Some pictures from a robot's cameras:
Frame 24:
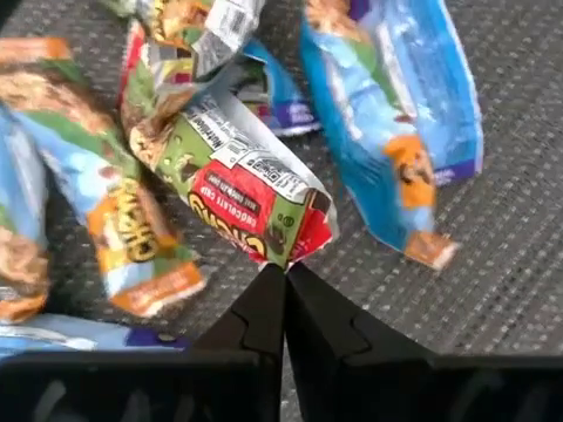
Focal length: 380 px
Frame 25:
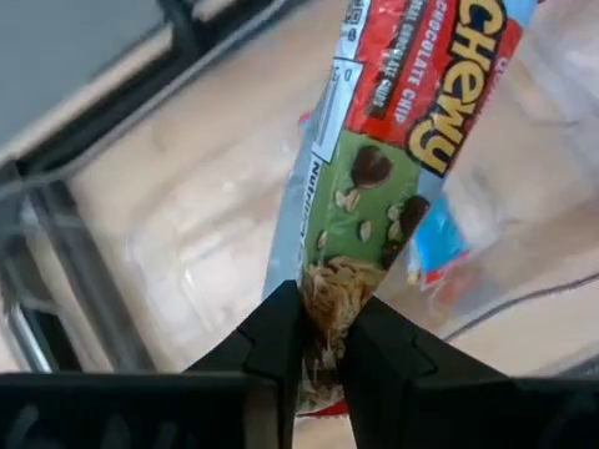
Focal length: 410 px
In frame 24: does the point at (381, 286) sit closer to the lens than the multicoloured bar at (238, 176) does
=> Nope
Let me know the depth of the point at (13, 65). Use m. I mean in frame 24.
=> 0.147
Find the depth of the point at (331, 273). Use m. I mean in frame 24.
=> 0.167
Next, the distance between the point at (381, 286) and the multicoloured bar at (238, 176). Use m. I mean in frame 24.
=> 0.086
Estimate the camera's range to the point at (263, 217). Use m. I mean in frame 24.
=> 0.113
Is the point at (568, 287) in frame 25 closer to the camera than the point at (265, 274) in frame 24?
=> Nope
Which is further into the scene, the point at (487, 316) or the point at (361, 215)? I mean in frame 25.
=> point at (487, 316)
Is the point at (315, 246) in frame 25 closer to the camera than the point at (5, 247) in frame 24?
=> Yep
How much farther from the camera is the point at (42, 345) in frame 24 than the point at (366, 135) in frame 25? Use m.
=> 0.060
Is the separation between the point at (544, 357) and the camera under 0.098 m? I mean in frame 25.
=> Nope
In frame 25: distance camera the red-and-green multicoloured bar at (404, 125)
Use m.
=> 0.070
